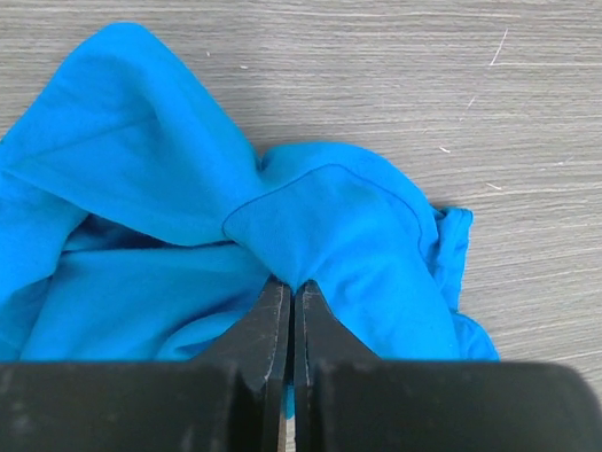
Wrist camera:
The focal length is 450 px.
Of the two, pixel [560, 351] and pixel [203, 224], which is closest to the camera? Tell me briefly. In the depth comparison of pixel [560, 351] and pixel [203, 224], the closer one is pixel [203, 224].
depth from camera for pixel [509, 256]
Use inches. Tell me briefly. Pixel [509, 256] sits 12.9 in from the camera.
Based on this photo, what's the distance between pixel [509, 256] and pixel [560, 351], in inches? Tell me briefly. distance from pixel [509, 256] to pixel [560, 351] is roughly 3.7 in
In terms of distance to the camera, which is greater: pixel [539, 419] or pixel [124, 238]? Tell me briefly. Seen from the camera, of pixel [539, 419] and pixel [124, 238] the further one is pixel [124, 238].
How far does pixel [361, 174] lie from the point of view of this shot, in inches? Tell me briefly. The estimated depth of pixel [361, 174] from the camera is 9.2 in.
